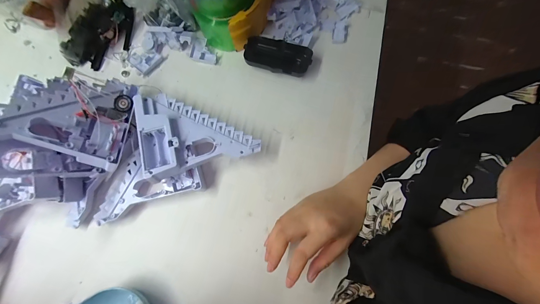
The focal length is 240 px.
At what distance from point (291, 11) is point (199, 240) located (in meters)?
0.402

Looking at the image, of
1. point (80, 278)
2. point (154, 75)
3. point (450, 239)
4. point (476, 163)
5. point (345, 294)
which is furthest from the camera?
point (154, 75)

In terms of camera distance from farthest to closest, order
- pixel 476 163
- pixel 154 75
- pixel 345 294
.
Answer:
pixel 154 75 > pixel 345 294 > pixel 476 163

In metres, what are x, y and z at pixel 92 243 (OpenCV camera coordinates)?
(-0.258, 0.134, 0.354)

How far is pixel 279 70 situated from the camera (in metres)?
0.397

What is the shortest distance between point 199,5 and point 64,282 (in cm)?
44.4

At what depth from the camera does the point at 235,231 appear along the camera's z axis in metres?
0.351

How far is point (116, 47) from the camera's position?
1.399 ft

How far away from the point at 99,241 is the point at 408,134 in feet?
1.597

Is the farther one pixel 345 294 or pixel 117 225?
pixel 117 225

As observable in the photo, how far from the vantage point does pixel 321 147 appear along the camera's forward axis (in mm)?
381

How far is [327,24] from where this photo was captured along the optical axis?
429 millimetres

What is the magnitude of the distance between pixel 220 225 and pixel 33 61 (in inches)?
17.74

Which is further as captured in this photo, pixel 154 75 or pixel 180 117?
pixel 154 75

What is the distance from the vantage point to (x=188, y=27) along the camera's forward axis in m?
0.422

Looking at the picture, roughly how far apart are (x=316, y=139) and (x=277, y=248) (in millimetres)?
182

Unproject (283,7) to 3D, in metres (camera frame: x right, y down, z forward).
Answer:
(0.023, -0.249, 0.419)

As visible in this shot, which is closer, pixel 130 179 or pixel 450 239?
pixel 450 239

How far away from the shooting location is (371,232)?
292 millimetres

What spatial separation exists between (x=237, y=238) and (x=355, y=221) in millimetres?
165

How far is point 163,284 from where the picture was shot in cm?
33.1

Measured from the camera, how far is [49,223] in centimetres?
35.8

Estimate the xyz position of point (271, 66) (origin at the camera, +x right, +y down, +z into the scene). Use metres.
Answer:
(0.002, -0.140, 0.396)
